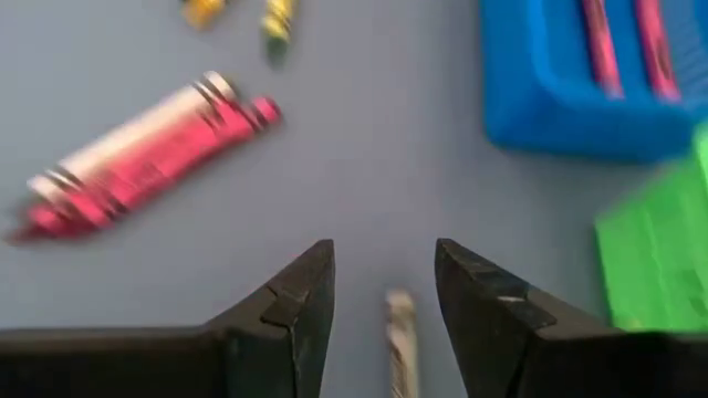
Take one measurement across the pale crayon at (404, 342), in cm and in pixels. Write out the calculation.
Real size ≈ 1.0 cm
Endpoints: (389, 343), (417, 342)
Size in pixels = √((417 - 389)² + (343 - 342)²) = 28 px
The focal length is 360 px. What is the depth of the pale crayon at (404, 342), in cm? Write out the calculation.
Distance = focal length · real size / size in pixels = 360 · 1.0 / 28 = 12.9 cm
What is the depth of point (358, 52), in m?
0.161
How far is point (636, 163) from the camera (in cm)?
15.6
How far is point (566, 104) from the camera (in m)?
0.102
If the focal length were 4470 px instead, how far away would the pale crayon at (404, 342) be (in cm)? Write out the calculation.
Distance = focal length · real size / size in pixels = 4470 · 1.0 / 28 = 159.6 cm
